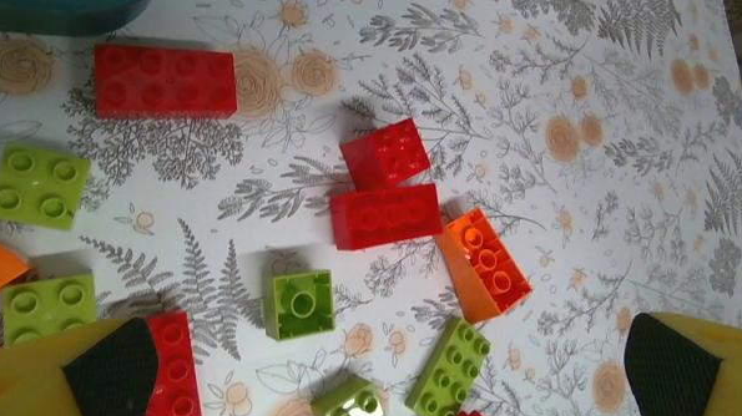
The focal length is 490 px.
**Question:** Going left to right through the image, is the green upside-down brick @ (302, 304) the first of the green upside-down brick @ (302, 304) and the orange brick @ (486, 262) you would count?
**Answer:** Yes.

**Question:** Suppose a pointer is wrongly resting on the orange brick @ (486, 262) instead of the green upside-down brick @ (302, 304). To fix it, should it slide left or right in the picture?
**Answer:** Left.

